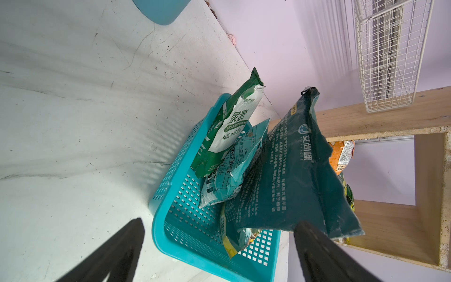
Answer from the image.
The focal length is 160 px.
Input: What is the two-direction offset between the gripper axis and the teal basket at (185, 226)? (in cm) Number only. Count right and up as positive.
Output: [-7.2, -20.1]
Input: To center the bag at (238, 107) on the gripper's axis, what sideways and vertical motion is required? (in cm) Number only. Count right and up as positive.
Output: [2.4, 2.5]
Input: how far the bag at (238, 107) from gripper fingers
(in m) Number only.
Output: 0.158
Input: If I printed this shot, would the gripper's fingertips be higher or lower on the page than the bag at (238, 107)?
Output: lower
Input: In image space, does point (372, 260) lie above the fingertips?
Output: no
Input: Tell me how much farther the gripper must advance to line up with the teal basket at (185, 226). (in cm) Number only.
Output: 14.6
